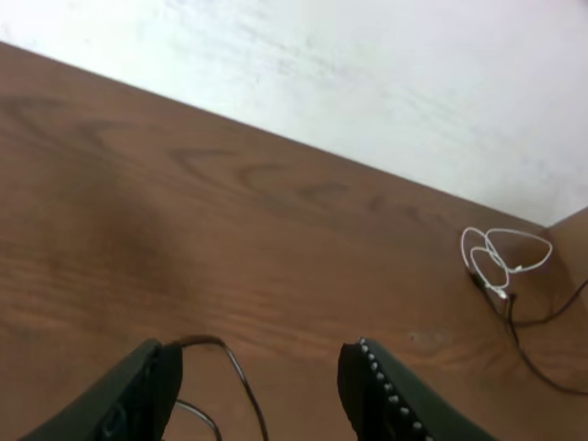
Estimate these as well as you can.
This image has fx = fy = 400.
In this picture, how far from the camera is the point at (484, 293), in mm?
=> Around 712 mm.
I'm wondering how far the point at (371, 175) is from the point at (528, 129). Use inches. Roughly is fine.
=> Around 11 in.
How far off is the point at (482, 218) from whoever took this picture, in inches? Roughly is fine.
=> Around 33 in.
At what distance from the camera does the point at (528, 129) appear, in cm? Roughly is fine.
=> Around 70 cm.
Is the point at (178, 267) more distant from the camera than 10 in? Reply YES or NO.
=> YES.
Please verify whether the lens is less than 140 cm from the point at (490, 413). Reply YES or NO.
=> YES.
